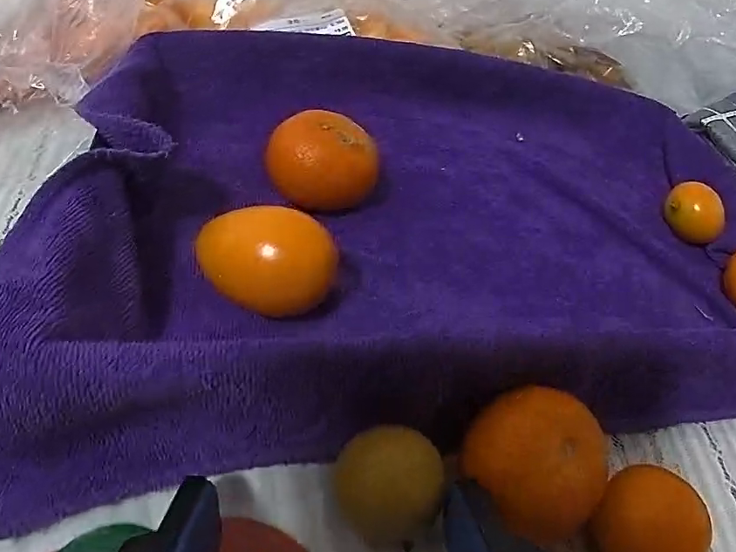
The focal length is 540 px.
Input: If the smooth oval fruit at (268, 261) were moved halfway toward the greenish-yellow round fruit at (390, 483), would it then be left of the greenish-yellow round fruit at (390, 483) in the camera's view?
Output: yes
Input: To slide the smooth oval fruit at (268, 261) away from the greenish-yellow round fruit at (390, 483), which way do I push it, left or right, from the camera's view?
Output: left
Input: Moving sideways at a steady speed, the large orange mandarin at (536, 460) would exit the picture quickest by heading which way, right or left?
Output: right
